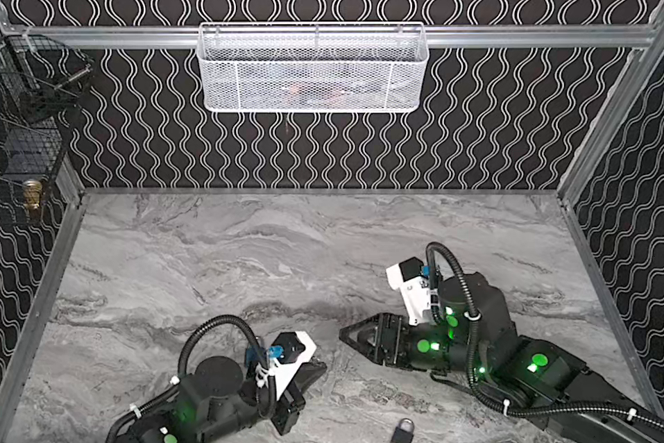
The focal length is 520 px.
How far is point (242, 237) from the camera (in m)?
1.144
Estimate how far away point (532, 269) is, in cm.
108.6
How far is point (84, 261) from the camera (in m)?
1.094
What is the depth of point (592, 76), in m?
1.027
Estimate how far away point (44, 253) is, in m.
1.142
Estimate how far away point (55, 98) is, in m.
0.916
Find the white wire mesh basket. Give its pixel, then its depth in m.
(254, 65), 1.028 m
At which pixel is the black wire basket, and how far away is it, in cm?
(13, 115), 101.2 cm
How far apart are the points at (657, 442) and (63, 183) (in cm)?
119.2
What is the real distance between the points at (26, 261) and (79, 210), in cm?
20.5
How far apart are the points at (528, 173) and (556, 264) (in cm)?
24.5
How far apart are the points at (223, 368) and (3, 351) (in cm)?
60.4
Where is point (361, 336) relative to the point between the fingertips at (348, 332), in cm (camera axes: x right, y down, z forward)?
1.9, 0.7, 1.4
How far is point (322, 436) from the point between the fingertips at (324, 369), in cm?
18.3
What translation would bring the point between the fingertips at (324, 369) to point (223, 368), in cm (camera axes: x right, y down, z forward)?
-12.7, -3.6, -14.4
